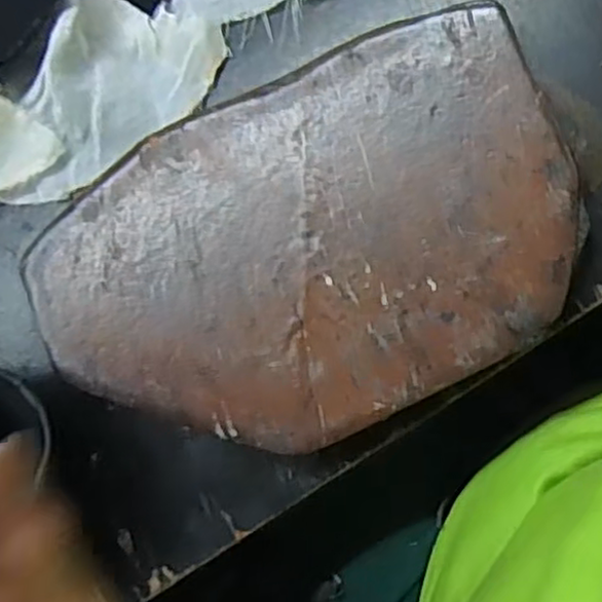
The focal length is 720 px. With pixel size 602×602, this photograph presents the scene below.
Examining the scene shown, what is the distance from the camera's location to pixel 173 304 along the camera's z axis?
14.66 inches

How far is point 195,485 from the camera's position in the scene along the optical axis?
0.393 m

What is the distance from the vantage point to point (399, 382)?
1.117 feet

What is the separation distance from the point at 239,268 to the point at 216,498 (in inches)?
4.62

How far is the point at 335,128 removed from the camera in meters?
0.353

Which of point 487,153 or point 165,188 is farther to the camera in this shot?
point 165,188

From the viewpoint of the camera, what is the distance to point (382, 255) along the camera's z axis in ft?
1.134

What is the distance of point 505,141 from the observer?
1.079 ft

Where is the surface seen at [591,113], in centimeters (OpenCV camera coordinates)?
(14.6, -9.5, 33.8)

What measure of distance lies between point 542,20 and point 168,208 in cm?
21.2

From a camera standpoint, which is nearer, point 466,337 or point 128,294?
point 466,337

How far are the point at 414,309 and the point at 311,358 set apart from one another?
0.180 feet

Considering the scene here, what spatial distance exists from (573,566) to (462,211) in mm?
163

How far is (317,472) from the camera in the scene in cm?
37.6

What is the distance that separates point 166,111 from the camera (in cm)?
39.5

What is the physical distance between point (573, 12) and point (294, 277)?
0.195 m

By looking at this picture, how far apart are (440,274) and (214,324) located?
0.372ft

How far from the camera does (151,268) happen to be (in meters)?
0.376

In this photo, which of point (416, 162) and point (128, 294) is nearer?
point (416, 162)

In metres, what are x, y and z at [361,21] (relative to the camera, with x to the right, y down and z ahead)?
(0.033, -0.149, 0.373)

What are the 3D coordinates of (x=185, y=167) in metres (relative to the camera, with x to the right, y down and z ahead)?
(-0.054, -0.067, 0.371)
